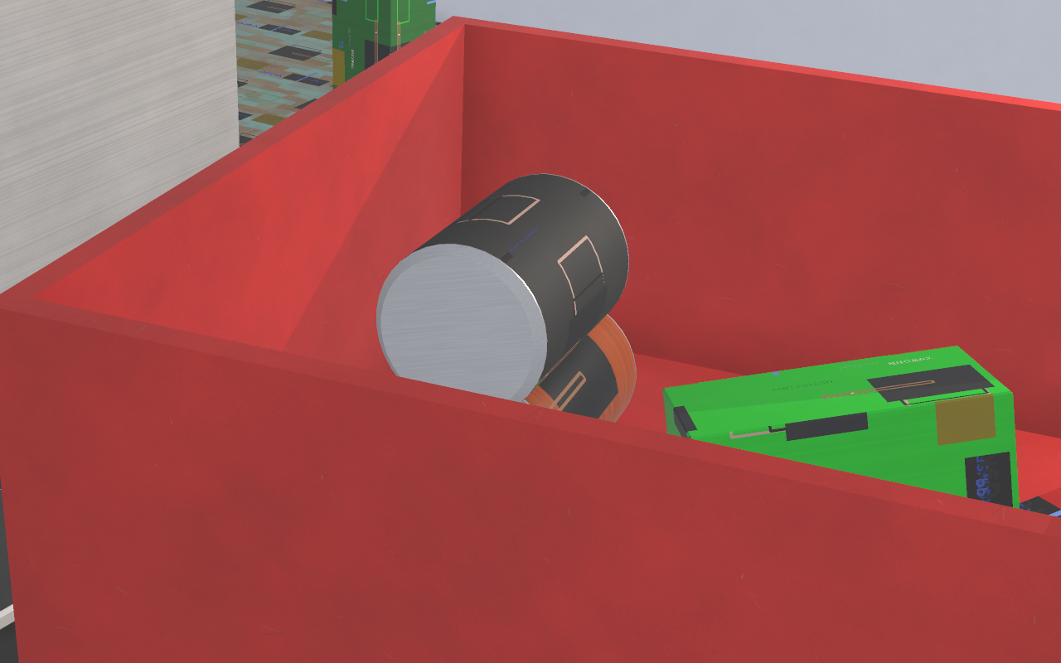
From the camera, how far is the point at column 254, row 133?
(A) 283.3 inches
(B) 160.0 inches
B
From this vantage point, how far off is the point at column 6, row 636?
(A) 43.7 inches
(B) 29.2 inches
B
what is distance of the point at column 438, row 80 to the camera
(A) 36.6 inches
(B) 67.3 inches
(C) 226.8 inches
(D) 123.5 inches
A
Tell me whether the can @ column 505, row 289 is closer to the camera than the point at column 167, row 13.
(A) Yes
(B) No
A
Which lies at a shorter distance from the camera: the point at column 697, row 200 or the point at column 543, row 275?
(A) the point at column 697, row 200
(B) the point at column 543, row 275
B
